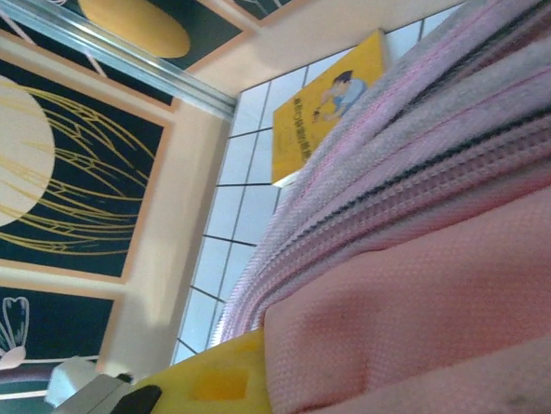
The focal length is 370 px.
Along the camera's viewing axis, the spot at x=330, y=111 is 495 mm out.
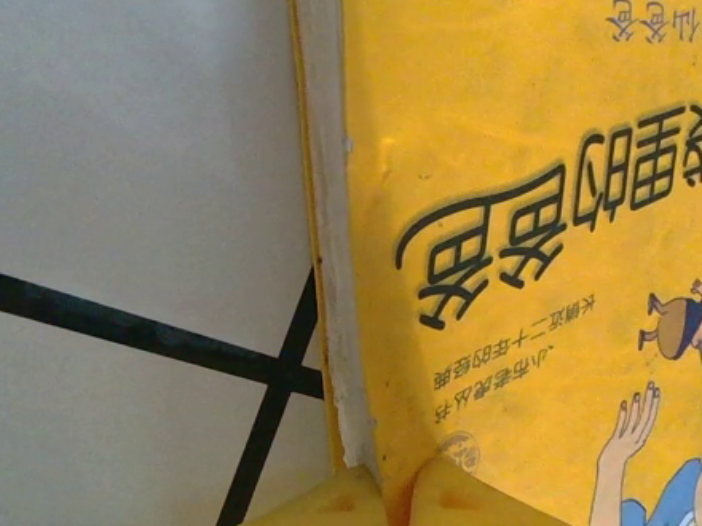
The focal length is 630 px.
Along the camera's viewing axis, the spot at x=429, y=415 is 84 mm out.
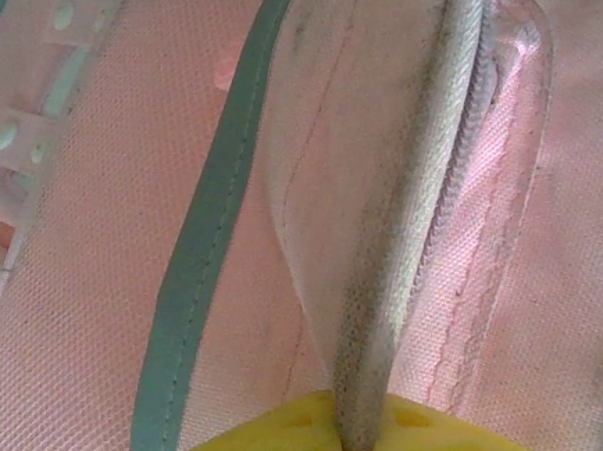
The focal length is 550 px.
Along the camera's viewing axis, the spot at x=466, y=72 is 82 mm out.
